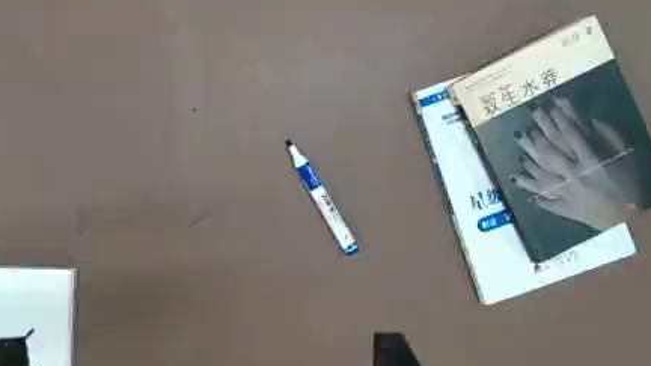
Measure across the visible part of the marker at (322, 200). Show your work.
True size ≈ 14.0 cm
Opposite edges: (287, 139), (353, 254)
Size in pixels = √((353 − 287)² + (254 − 139)²) = 133 px
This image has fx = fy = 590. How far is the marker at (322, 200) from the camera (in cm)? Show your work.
Distance from the camera = focal length × true size ÷ size in pixels = 590 × 14.0 ÷ 133 = 62.1 cm
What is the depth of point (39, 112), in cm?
61.8
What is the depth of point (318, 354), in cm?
62.0
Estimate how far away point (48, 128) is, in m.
0.618
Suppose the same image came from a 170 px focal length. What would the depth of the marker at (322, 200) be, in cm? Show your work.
Distance from the camera = focal length × true size ÷ size in pixels = 170 × 14.0 ÷ 133 = 17.9 cm
